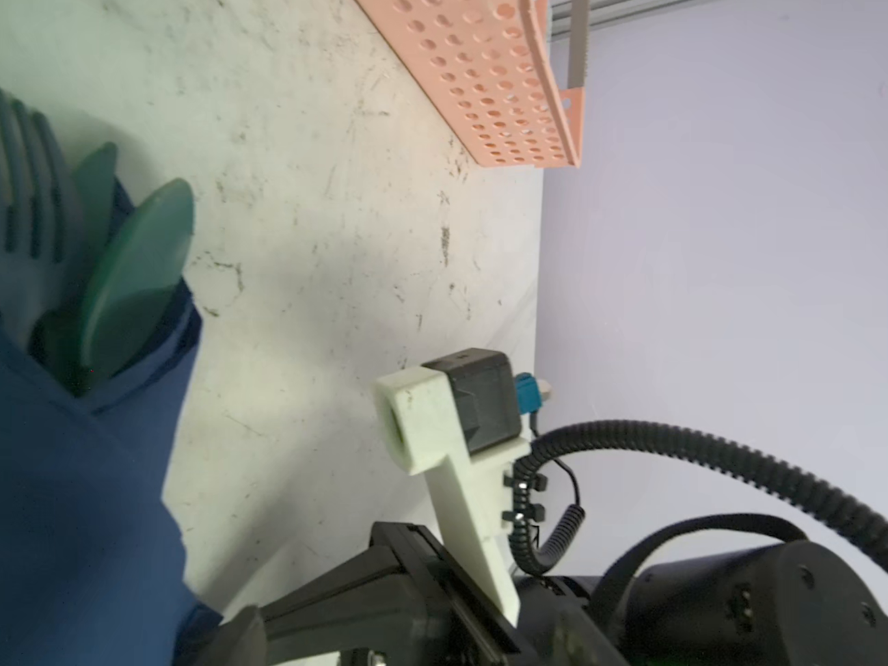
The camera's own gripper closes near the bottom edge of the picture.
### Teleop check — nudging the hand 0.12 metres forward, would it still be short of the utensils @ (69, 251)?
no

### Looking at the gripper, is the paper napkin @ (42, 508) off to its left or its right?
Looks like left.

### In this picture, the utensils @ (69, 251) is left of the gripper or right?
I'm going with left.

